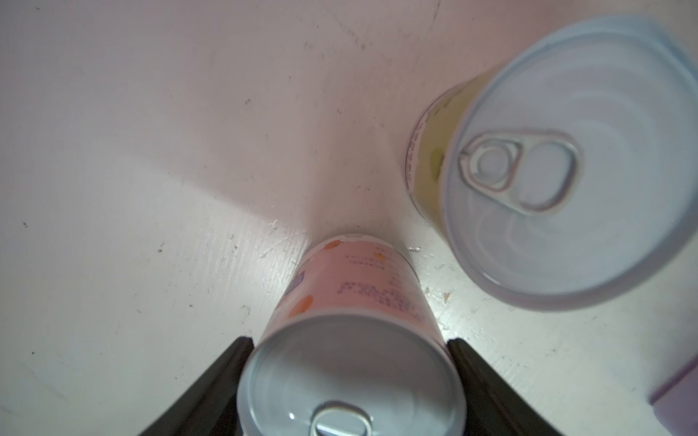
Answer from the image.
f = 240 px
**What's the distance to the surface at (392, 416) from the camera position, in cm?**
About 7.2 cm

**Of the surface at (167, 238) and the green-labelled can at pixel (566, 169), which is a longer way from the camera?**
The surface at (167, 238)

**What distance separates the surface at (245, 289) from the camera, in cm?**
About 14.9 cm

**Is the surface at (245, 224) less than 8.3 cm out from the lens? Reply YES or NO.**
NO

